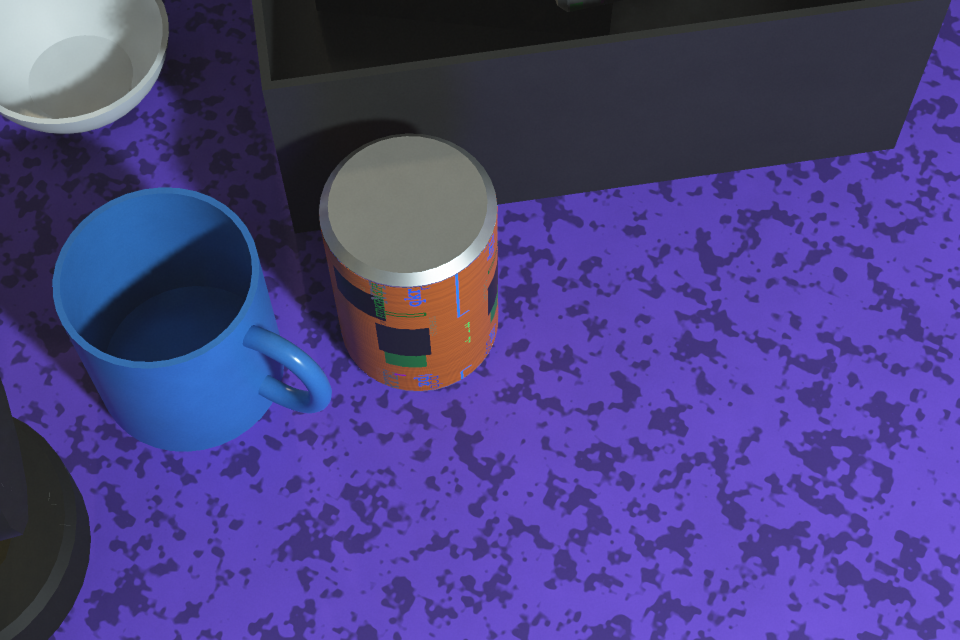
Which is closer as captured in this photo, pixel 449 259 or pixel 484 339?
pixel 449 259

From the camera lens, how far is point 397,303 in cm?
67.5

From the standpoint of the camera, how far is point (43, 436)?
749 millimetres

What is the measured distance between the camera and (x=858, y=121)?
0.79m

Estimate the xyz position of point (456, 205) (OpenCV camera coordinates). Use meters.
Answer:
(-0.010, -0.047, 0.674)

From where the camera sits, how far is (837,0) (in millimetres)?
853

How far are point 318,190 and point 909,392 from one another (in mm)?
289

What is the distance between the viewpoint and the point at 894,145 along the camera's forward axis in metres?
0.81

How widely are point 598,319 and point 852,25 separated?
177 mm

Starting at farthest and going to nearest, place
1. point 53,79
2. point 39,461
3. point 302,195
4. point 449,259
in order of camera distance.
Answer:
point 53,79, point 302,195, point 39,461, point 449,259

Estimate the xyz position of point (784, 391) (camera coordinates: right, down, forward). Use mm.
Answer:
(140, 33, 755)

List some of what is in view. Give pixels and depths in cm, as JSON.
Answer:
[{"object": "mug", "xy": [170, 306], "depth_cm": 77.5}, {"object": "can", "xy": [413, 259], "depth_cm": 66.3}]

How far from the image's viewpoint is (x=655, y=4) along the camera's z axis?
0.85m

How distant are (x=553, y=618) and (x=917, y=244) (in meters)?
0.26

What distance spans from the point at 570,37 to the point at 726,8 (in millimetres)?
83

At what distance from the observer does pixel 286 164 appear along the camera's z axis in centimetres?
74.2

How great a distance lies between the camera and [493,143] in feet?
2.47
